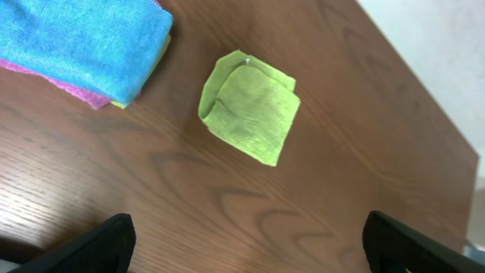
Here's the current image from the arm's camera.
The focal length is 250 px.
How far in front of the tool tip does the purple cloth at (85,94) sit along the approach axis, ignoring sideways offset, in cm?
About 21.4 cm.
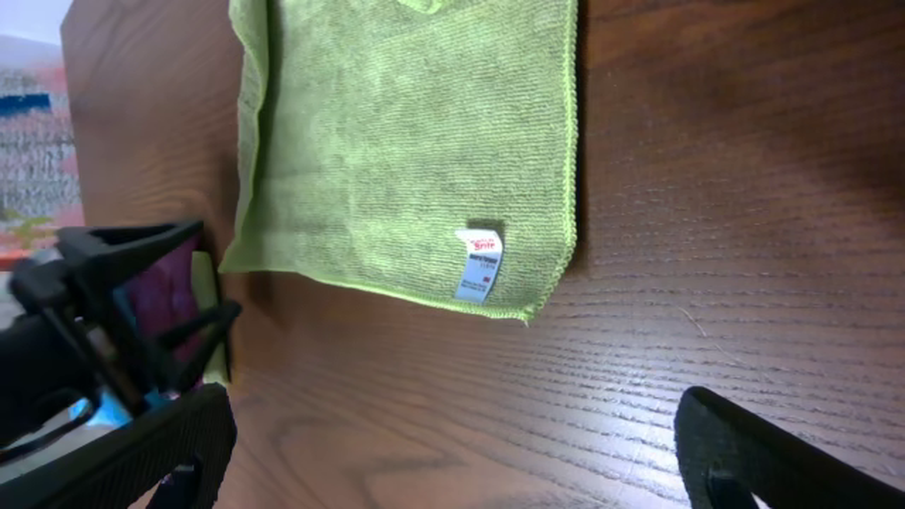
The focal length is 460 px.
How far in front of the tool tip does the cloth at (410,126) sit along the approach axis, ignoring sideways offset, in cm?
About 17.7 cm.
